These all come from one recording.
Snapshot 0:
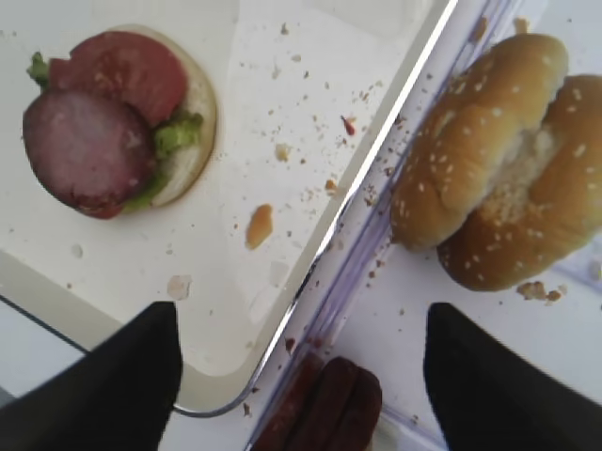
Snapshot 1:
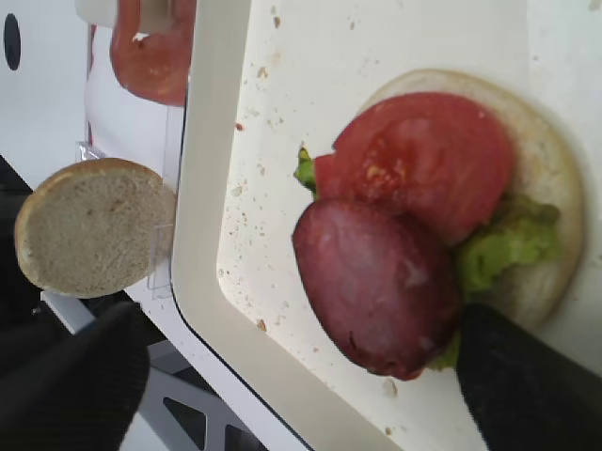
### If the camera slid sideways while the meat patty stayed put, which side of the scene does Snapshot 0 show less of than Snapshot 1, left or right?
Left.

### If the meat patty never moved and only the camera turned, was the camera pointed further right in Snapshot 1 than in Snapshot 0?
No.

